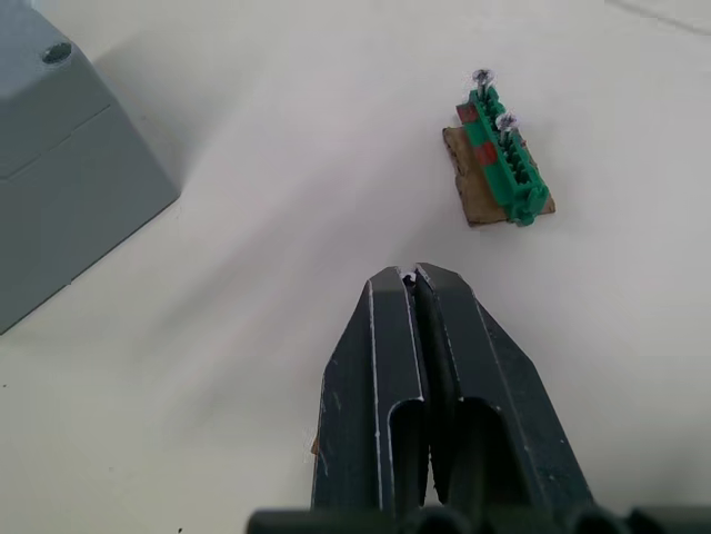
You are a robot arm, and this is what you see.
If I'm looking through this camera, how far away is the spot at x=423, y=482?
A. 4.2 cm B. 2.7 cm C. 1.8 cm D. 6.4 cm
D
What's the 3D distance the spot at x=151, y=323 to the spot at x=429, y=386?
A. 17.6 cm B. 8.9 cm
B
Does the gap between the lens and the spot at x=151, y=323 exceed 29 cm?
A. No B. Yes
A
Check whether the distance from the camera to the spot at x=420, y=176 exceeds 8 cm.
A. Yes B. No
A
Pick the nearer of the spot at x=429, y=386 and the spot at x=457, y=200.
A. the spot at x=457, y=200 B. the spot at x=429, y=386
B
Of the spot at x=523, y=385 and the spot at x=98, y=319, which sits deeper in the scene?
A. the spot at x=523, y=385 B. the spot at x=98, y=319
B
